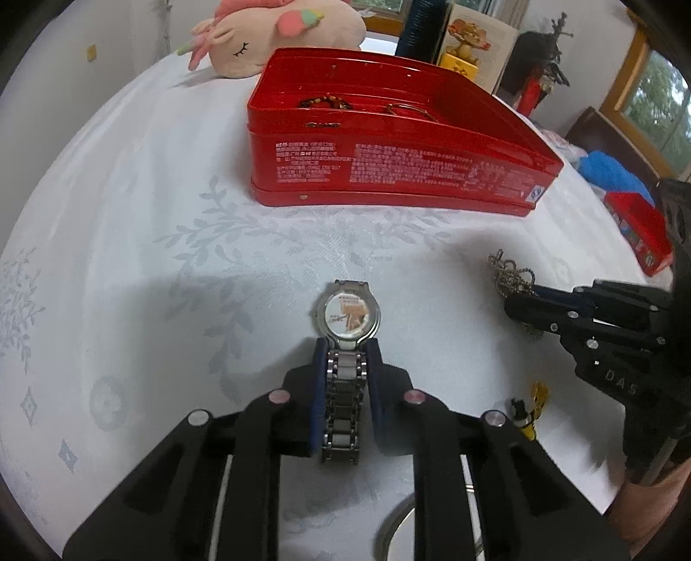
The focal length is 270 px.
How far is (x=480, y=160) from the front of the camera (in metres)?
0.15

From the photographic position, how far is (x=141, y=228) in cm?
14.2

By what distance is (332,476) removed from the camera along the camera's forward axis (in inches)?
3.67

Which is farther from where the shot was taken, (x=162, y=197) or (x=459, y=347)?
(x=162, y=197)

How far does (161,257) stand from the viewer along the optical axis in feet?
0.44

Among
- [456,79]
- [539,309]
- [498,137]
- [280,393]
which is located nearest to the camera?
[280,393]

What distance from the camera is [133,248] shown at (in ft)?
0.44

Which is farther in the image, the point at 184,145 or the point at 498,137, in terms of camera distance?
the point at 498,137

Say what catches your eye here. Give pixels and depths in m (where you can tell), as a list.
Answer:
- small red box (638, 225)
- silver wristwatch (349, 314): 0.127 m
- open red tin (388, 172): 0.152 m
- small yellow charm (539, 403): 0.117 m
- pink plush toy (276, 34)

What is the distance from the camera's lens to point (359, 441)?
0.337 feet

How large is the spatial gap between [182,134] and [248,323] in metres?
0.23

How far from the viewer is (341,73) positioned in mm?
257

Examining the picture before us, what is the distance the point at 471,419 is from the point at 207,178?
21.7 cm

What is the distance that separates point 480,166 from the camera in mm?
152

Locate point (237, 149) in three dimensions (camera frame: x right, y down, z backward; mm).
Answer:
(-93, -114, -192)

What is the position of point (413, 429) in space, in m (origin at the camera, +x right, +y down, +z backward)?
(0.020, 0.043, -0.069)

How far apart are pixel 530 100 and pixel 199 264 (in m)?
2.64

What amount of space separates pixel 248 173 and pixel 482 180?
0.17 metres
